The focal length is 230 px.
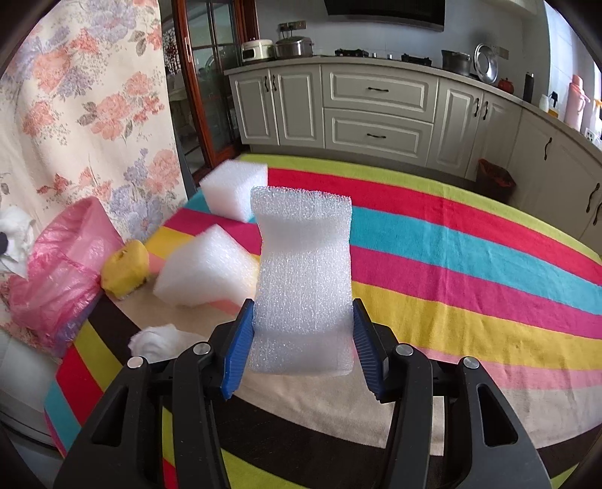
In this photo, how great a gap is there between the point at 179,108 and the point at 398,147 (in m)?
1.721

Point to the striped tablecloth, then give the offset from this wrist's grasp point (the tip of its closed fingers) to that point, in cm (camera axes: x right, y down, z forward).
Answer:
(451,240), offset (16.9, -4.5, 9.6)

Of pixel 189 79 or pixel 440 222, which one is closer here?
pixel 440 222

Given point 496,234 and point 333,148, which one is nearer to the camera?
point 496,234

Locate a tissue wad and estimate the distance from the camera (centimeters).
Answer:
(154, 340), 12.6 centimeters

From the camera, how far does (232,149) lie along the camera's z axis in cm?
190.8

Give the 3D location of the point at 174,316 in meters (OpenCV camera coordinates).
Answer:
(-0.122, 0.065, 0.192)

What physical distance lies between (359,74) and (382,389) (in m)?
1.558

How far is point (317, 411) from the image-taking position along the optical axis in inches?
5.16

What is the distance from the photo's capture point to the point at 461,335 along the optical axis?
15.2cm

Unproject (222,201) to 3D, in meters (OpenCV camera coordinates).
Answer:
(-0.096, -0.057, 0.264)

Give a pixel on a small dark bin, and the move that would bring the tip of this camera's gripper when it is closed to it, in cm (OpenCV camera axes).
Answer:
(494, 180), offset (109.6, -42.3, 81.2)

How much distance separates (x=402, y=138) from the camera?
1291 millimetres

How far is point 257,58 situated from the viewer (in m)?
1.327

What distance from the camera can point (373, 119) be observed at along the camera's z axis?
128.5 cm

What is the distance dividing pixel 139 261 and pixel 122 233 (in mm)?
339

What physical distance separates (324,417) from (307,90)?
1669 millimetres

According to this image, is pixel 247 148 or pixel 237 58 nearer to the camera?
pixel 237 58

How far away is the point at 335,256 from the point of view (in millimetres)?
125

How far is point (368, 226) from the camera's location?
0.826 ft
